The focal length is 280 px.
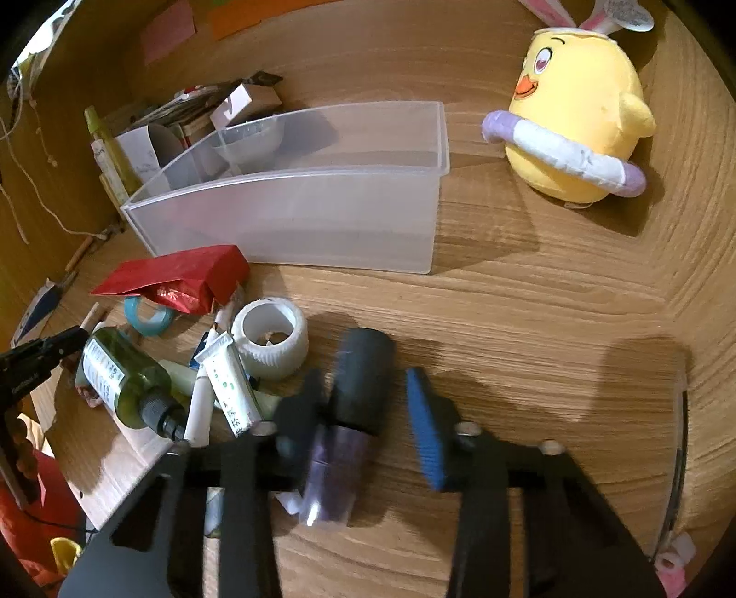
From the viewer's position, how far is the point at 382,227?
151mm

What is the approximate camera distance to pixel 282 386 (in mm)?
139

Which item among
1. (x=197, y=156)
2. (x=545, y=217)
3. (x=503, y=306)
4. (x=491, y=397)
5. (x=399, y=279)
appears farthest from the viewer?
(x=197, y=156)

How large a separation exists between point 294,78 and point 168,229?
0.896 ft

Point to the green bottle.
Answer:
[124,377]

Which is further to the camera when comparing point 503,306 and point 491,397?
point 503,306

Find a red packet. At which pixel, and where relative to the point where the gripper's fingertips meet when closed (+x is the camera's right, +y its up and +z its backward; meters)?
(180, 276), offset (-0.113, 0.054, -0.017)

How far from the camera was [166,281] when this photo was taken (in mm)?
144

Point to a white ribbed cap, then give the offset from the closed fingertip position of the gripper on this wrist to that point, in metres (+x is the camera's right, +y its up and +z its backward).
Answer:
[272,336], offset (-0.054, 0.018, -0.030)

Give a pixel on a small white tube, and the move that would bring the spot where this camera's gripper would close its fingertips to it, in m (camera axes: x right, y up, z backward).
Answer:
(230, 382), offset (-0.058, 0.003, 0.019)

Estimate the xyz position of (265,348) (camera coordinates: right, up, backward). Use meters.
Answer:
(-0.045, -0.020, -0.123)

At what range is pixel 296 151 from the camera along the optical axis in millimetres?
272

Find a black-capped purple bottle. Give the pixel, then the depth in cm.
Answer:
[357,414], 10.5 cm

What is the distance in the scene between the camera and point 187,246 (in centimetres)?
20.1

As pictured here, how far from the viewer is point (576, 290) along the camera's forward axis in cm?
15.0

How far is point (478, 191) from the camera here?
0.230m

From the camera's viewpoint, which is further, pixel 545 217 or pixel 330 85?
pixel 330 85

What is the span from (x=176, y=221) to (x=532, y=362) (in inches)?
9.98

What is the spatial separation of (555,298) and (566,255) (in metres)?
0.049

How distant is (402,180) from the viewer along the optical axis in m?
0.123

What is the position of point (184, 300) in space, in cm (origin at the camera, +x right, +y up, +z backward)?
(-11.0, 0.3, -15.0)

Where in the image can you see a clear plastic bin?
(299, 203)

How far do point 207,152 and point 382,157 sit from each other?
7.72 inches
